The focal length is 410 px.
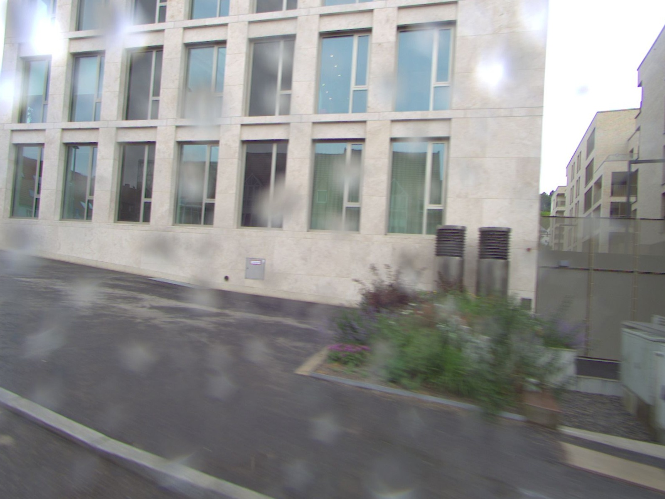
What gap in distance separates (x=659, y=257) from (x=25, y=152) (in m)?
24.1

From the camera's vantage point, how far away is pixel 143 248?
616 inches

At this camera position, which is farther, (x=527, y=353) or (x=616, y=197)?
(x=616, y=197)

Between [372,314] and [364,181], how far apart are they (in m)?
8.40

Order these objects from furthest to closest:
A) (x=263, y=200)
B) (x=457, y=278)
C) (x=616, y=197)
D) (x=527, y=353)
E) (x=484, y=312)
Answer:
(x=616, y=197) → (x=263, y=200) → (x=457, y=278) → (x=484, y=312) → (x=527, y=353)

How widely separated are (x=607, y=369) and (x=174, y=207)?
14823 mm

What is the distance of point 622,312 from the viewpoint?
12.3m

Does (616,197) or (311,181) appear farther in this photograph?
(616,197)

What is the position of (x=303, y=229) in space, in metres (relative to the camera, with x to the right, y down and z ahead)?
(-1.05, -0.67, 14.43)

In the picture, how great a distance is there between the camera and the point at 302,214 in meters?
14.5

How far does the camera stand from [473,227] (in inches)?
524

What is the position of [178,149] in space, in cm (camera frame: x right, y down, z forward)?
(-608, -379, 1594)

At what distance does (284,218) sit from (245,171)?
2342 millimetres

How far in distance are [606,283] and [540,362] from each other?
388 inches

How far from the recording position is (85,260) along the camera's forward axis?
16190 mm

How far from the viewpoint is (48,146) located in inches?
666

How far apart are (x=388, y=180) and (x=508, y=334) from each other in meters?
9.90

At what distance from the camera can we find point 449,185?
13.5m

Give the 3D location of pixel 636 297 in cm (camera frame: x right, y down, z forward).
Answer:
(868, 134, 1224)

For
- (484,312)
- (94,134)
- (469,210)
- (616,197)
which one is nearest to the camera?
(484,312)

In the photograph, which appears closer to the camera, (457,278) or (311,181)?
(457,278)

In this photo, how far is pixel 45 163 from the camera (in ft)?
55.3

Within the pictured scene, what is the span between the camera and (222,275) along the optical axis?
14933 millimetres
